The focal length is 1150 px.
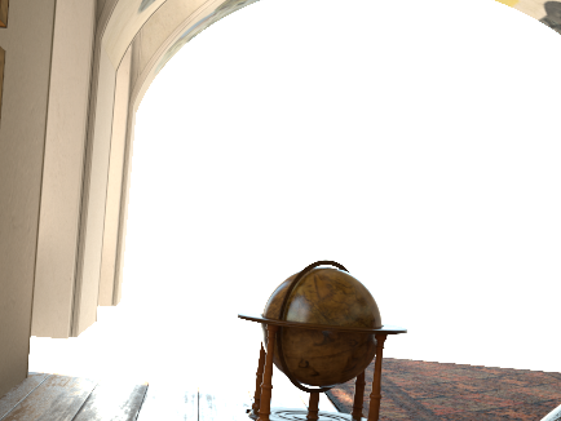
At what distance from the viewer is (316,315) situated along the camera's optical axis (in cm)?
827

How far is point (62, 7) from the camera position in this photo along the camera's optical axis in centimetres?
1559

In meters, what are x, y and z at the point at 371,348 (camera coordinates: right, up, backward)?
(0.66, -1.01, -8.46)

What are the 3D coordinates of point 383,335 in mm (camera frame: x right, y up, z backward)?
(730, -897, -8303)

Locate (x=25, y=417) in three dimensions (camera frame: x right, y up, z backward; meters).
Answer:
(-2.00, -1.62, -8.76)

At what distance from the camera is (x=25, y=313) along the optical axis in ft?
35.4

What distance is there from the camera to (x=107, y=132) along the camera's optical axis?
1847cm

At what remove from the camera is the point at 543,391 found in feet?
46.7

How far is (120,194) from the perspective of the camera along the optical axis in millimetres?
23690

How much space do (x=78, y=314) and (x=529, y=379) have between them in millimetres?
6220

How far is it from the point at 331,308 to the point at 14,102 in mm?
3183

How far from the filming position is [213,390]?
38.0ft

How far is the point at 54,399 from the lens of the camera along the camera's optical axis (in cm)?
986

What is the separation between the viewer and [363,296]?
848 cm
